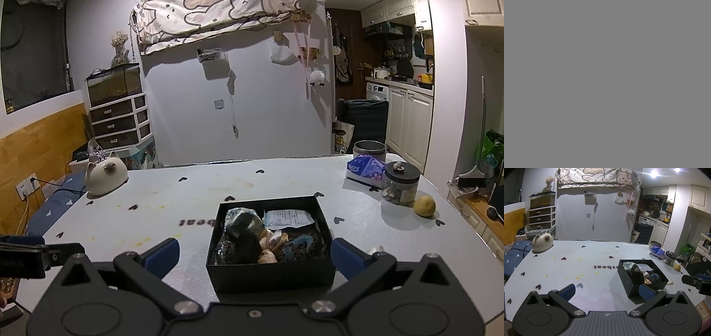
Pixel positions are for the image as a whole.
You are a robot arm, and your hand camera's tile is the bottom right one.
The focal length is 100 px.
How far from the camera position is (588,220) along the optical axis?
1253 mm

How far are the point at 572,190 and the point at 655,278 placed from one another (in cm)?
134.3

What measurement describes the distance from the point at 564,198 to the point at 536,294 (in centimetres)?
138.5

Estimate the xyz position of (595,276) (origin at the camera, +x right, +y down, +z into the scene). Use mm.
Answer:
(-57, 69, 457)

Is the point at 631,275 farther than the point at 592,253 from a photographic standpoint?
No

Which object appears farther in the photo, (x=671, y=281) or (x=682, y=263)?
(x=682, y=263)

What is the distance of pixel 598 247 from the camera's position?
2.343 ft

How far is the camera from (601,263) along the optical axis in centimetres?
55.0

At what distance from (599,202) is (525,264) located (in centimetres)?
114.4

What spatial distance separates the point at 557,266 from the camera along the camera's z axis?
0.47 m

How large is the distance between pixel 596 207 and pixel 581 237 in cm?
50.2

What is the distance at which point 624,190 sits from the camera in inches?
41.06

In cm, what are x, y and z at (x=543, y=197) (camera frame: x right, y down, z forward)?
(-76.9, -78.8, 77.9)

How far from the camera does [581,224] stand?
127.2 centimetres

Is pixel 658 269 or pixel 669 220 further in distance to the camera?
pixel 669 220

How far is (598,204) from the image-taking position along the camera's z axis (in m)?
1.14

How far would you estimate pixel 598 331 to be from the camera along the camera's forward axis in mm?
44
